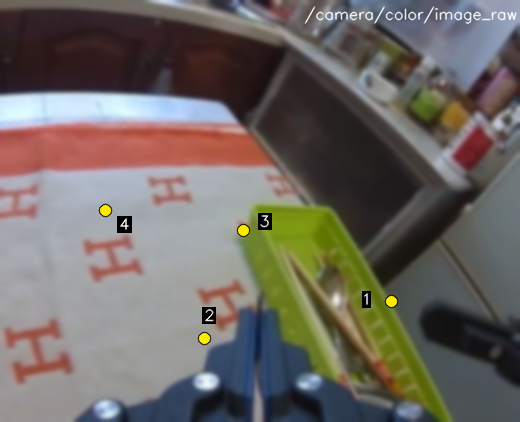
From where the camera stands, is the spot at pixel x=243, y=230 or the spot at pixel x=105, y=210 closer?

The spot at pixel x=105, y=210 is in front.

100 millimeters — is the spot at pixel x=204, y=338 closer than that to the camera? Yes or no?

No

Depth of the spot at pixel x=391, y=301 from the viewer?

It's roughly 728 millimeters from the lens.

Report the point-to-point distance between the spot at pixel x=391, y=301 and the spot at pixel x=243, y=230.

About 536 millimeters.

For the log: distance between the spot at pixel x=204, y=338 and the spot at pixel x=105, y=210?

I get 160 millimeters.

